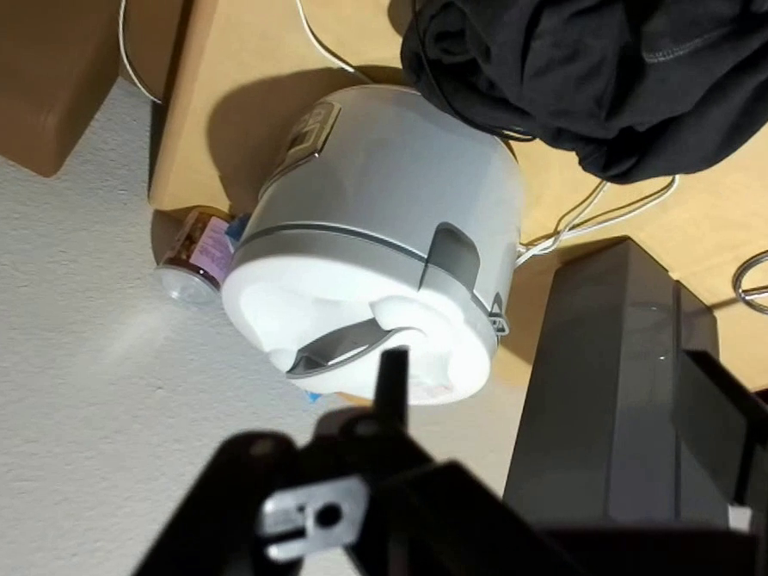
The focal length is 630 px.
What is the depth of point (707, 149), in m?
0.437
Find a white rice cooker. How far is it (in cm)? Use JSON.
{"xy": [375, 255], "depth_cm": 49.3}
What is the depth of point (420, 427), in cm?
101.0
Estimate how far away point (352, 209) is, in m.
0.511
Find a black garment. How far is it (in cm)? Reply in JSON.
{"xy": [643, 83], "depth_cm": 37.5}
